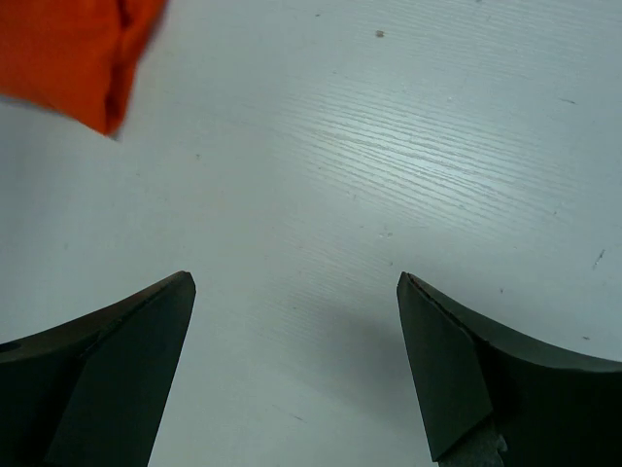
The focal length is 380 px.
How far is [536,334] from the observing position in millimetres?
270

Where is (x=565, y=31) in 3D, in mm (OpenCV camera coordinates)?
(174, -142, 258)

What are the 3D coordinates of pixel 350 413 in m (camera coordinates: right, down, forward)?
(0.033, 0.146, 0.317)

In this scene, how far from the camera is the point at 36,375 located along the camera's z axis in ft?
0.213

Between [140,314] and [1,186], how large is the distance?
0.460 meters

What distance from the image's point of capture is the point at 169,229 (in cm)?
36.4

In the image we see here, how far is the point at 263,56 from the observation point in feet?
1.070

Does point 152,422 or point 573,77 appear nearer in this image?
point 152,422

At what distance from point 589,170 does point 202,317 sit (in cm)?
33.1

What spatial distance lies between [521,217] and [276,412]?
0.257m

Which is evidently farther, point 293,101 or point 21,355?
point 293,101

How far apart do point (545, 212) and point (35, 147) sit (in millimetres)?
498

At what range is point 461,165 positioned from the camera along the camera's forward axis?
0.282 metres

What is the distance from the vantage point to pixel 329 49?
1.012 ft

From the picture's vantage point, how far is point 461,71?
0.915 ft

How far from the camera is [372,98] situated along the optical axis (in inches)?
11.80

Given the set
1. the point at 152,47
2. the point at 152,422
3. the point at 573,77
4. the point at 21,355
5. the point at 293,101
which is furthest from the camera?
the point at 152,47
